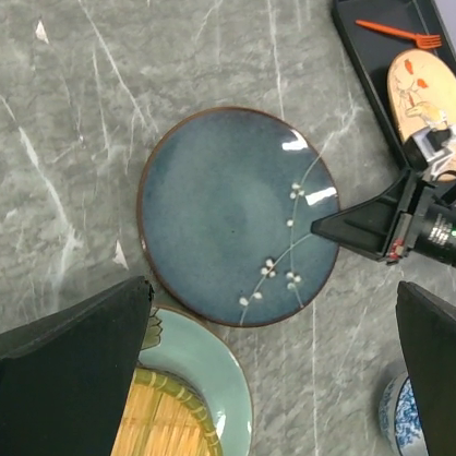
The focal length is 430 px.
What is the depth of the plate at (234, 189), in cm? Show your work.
Real size: about 21.4 cm
Opposite edges: (238, 108), (238, 325)
Size in pixels = 325 - 108 = 217 px
Distance = focal length * real size / size in pixels = 430 * 21.4 / 217 = 42.4 cm
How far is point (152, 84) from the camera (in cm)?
40.4
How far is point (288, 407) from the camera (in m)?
0.44
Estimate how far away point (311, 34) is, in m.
0.54
